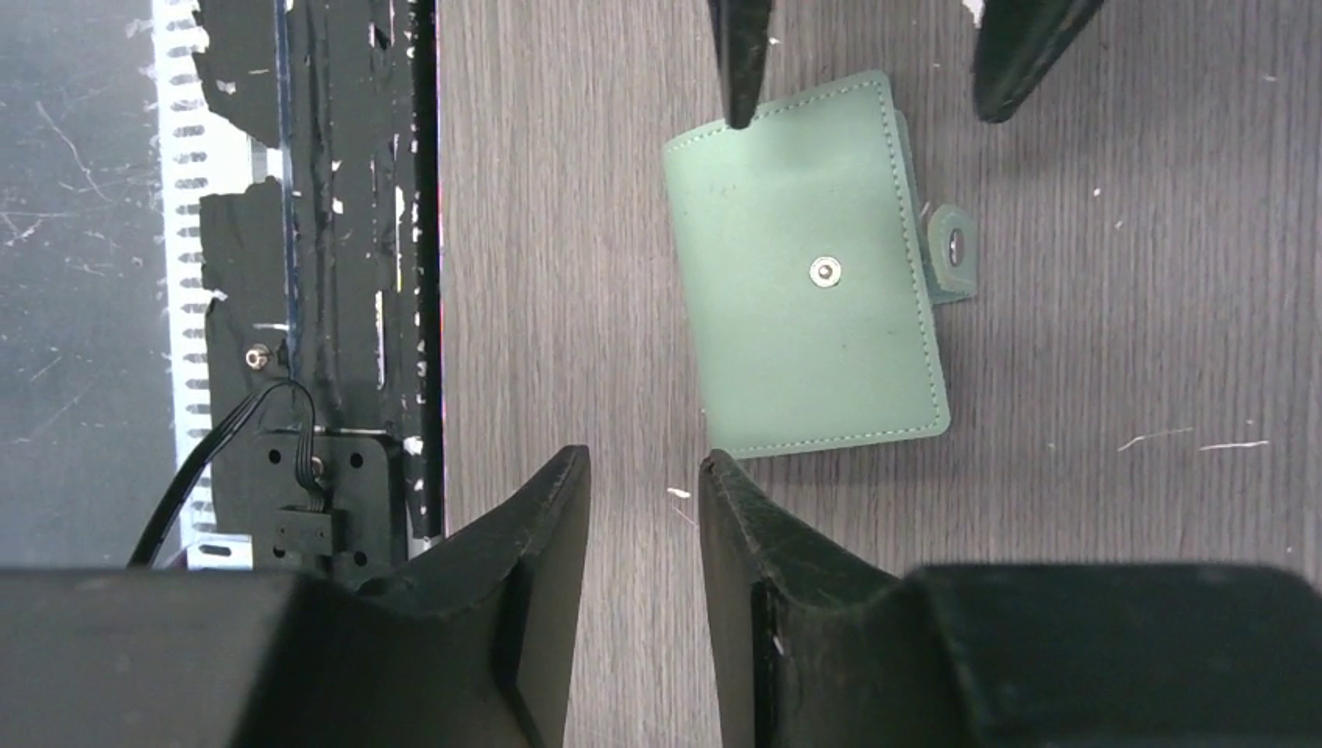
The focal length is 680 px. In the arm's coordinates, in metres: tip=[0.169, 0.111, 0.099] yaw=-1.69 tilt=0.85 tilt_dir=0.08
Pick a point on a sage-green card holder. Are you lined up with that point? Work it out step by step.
Sage-green card holder: at (819, 276)
Where the gripper would land if lowered vertically: (702, 422)
Gap right in the image ≈ 0.039 m
Gap up in the image ≈ 0.047 m
Image right, in the arm's axes = (cos(yaw), sin(yaw)) = (cos(-1.69), sin(-1.69)) = (-0.119, -0.993)
Image up, in the arm's axes = (-sin(yaw), cos(yaw)) = (0.993, -0.119)
Move = gap right × image right + gap up × image up = 0.039 × (-0.119, -0.993) + 0.047 × (0.993, -0.119) = (0.042, -0.044) m
Target = tip + move = (0.169, 0.111) + (0.042, -0.044) = (0.211, 0.067) m
Distance to move = √(0.042² + (-0.044)²) = 0.061 m
Lined up (within 0.02 m)? 0.061 ≥ 0.02, so no
